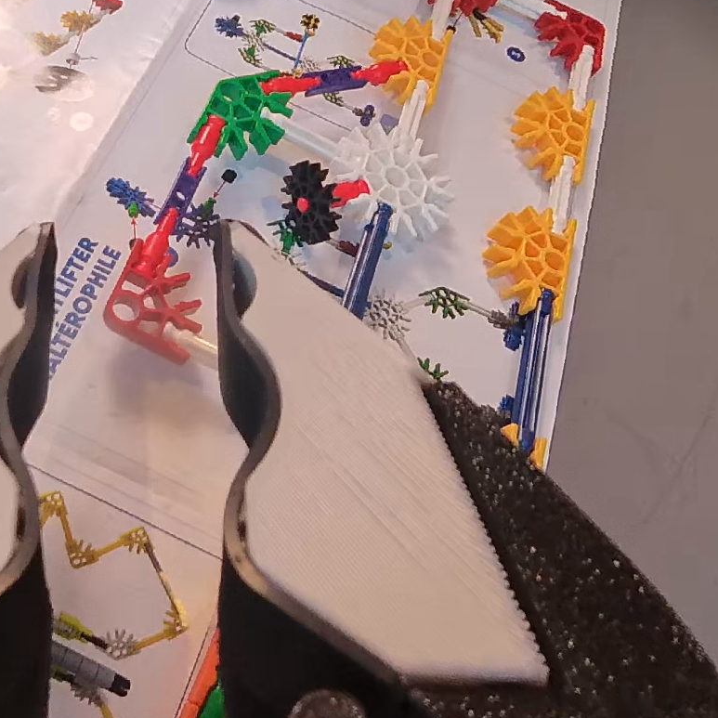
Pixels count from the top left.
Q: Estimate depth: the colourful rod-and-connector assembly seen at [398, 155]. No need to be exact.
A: 23 centimeters.
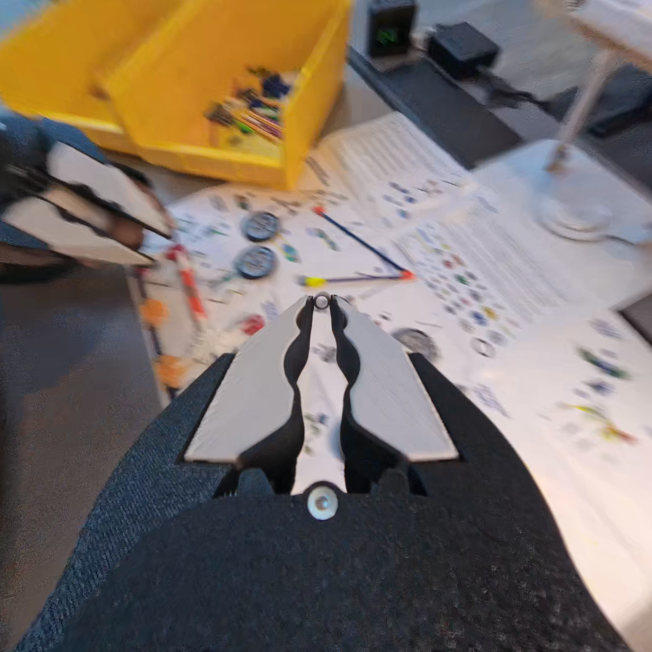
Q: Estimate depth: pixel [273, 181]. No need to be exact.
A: 34 centimeters.
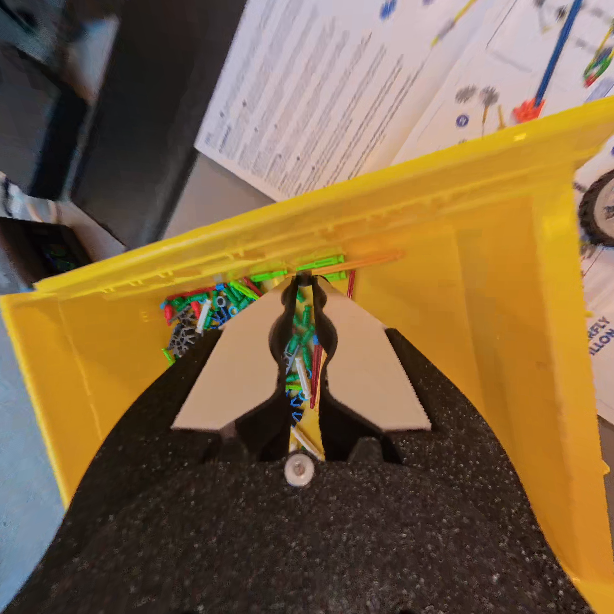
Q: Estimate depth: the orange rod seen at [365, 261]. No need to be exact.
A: 18 centimeters.
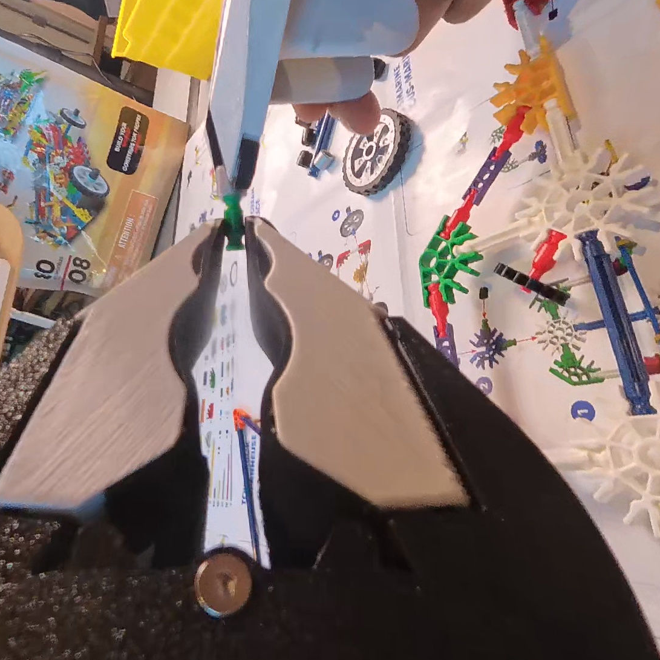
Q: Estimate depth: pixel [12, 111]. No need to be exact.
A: 41 centimeters.
